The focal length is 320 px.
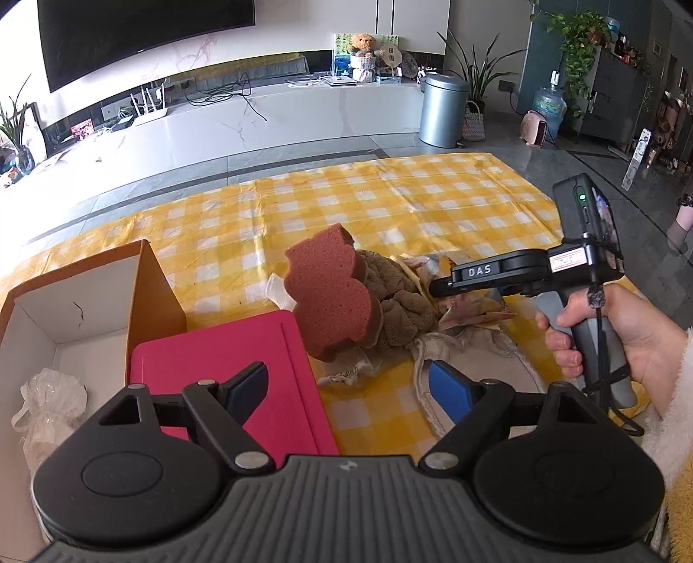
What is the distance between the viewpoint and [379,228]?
1.469ft

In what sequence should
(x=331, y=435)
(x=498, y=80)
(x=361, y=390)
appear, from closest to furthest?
(x=331, y=435), (x=361, y=390), (x=498, y=80)

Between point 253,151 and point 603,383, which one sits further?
point 253,151

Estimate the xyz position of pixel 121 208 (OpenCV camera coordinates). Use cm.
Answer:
(-107.4, -38.1, 123.1)

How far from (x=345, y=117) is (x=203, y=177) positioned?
0.808m

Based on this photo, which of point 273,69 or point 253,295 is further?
point 273,69

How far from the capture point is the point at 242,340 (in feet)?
0.621

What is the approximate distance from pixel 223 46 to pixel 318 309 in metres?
1.755

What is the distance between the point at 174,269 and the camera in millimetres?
389

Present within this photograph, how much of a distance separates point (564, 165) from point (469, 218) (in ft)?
6.048

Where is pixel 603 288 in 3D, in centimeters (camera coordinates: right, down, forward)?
(18.8, 0.0, 18.3)

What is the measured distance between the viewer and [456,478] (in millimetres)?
55

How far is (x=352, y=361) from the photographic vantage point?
27.0 cm

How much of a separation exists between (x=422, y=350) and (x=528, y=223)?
1.118ft

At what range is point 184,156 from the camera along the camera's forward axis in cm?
142.6

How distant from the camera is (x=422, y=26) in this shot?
1.443 m

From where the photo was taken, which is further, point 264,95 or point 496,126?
point 496,126

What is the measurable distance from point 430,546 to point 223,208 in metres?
0.518

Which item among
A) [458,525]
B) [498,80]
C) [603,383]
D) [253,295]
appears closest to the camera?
[458,525]

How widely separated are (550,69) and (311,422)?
294.1 cm

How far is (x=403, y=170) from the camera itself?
573 millimetres

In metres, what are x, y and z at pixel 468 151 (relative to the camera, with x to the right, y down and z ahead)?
(0.671, -0.764, 1.593)

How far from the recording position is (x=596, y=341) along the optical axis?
7.61 inches
